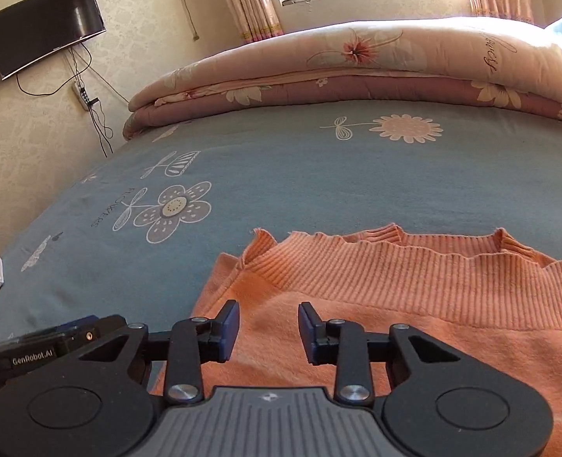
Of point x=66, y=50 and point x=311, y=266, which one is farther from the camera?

Point x=66, y=50

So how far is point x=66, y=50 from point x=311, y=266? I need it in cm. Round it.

Approximately 185 cm

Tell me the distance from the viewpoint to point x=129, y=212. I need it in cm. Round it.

Approximately 55 cm

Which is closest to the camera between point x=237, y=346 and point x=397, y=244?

Point x=237, y=346

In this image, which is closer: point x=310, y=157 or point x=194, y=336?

Point x=194, y=336

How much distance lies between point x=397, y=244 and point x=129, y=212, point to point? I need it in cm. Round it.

Approximately 51 cm

